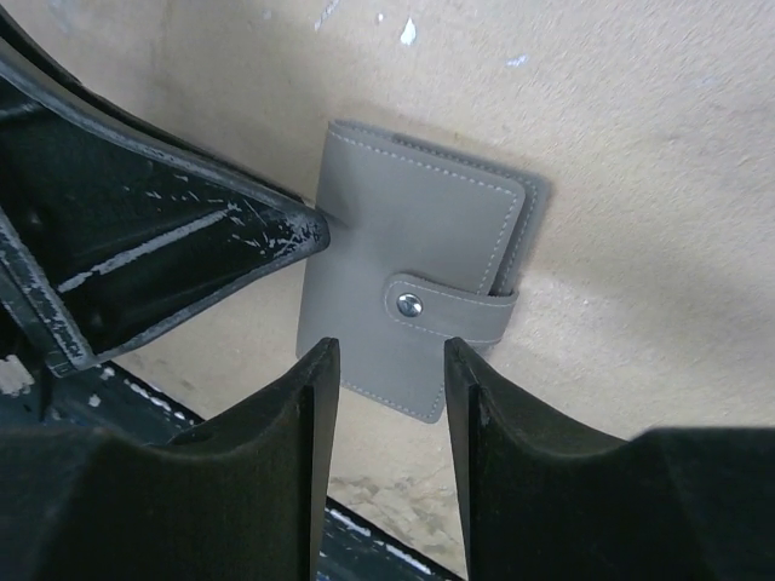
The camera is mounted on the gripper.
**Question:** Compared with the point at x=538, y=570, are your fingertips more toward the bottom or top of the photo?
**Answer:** top

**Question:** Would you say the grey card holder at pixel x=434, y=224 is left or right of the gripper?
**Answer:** right

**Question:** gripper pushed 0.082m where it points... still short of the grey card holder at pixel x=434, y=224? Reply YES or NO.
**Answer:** NO

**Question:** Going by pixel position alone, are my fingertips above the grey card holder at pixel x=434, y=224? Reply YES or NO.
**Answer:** NO

